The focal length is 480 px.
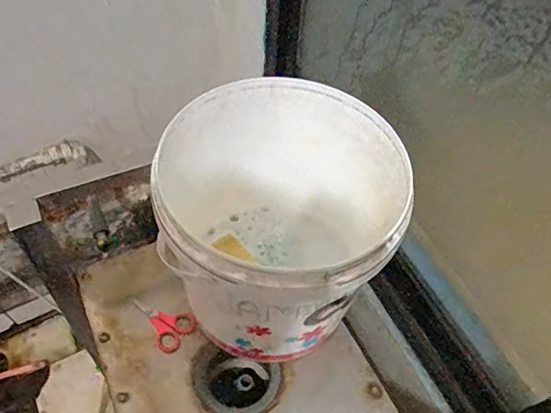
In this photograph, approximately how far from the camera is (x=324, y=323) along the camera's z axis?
63.9 cm

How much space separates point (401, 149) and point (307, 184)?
0.713 feet

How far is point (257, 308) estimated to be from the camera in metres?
0.559

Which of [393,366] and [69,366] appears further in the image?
[69,366]

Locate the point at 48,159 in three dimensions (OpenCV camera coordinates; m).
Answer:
(-0.506, -0.105, 1.068)

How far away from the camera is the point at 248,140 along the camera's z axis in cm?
73.0

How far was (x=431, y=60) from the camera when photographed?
54.4 centimetres

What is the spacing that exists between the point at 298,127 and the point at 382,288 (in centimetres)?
29.6

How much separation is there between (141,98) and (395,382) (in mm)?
842

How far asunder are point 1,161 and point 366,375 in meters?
0.933

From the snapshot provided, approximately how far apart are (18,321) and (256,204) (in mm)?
951

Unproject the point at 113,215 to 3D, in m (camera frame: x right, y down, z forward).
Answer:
(-0.431, 0.024, 1.274)

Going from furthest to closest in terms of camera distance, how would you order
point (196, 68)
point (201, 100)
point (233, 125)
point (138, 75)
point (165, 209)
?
point (196, 68)
point (138, 75)
point (233, 125)
point (201, 100)
point (165, 209)

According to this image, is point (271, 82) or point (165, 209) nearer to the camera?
point (165, 209)

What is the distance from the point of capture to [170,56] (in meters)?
1.158

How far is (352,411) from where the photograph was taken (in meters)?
0.700

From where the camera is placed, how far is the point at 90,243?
1317mm

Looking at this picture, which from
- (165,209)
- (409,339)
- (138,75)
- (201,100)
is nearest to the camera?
(165,209)

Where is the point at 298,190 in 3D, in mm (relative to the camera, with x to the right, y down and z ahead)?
(38, -27, 798)

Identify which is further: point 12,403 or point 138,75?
point 12,403

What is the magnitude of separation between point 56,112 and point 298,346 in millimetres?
747

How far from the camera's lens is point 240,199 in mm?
808

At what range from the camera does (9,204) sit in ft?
3.593
